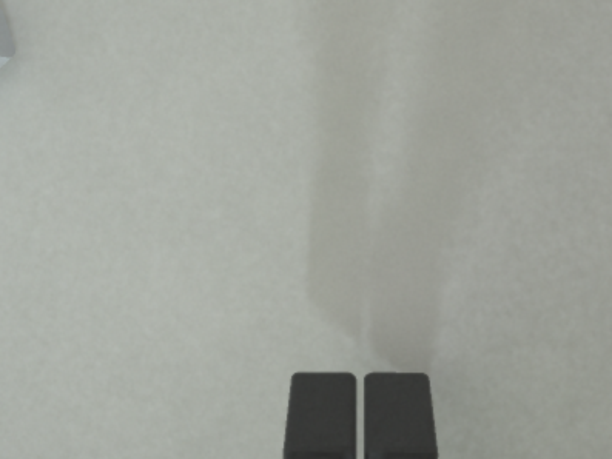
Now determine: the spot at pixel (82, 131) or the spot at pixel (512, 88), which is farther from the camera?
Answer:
The spot at pixel (82, 131).
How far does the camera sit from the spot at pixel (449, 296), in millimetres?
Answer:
112mm.
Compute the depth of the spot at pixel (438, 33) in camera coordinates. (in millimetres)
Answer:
110mm.
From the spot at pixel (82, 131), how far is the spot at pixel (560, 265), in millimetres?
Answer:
94mm.
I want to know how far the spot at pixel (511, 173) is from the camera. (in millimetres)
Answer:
106mm.
